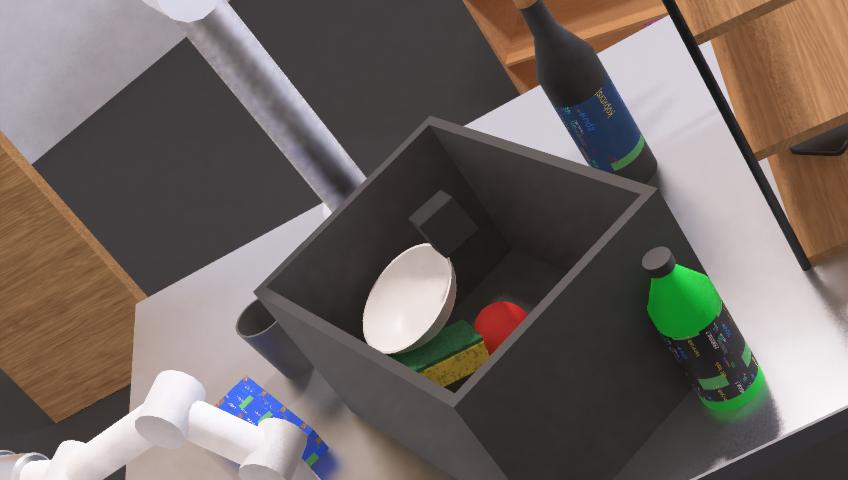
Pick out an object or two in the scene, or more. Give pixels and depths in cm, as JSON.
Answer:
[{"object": "sponge", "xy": [448, 354], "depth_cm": 170.8}, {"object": "block", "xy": [443, 223], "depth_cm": 169.9}]

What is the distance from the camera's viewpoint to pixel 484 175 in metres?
1.805

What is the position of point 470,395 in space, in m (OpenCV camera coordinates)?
(0.044, 0.146, 1.439)

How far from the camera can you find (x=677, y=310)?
148.4 cm

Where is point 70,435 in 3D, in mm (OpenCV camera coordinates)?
(-778, 430, 3380)

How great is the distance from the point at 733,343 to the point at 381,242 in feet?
1.556

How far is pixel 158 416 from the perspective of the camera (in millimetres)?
1596

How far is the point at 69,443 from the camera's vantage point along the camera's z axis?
1727mm

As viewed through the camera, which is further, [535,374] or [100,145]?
[100,145]

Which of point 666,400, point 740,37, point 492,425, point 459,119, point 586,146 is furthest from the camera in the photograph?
point 459,119

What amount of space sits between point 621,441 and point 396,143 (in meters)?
2.056

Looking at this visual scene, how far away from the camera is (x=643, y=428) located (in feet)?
5.189

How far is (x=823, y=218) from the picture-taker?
1674 mm

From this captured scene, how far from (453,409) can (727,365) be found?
289 mm

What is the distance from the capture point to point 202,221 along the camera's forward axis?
376.3 cm

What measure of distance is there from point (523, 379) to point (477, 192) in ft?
1.447

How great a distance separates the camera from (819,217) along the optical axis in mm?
1678
